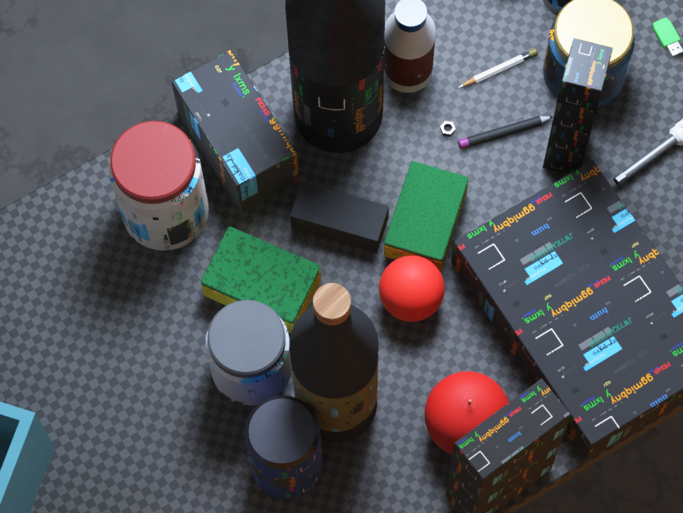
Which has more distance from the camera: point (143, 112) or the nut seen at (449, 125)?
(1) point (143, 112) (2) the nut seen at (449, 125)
(1)

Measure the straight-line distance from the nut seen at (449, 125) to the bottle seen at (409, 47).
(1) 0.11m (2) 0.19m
(1)

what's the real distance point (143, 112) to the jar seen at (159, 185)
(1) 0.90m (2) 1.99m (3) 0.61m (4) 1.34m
(1)

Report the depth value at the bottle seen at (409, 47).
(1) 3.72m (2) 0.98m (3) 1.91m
(3)

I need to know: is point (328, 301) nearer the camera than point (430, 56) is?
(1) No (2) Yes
(2)

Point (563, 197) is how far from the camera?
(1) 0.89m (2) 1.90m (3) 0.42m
(2)

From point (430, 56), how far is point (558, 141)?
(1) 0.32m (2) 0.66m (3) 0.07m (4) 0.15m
(4)

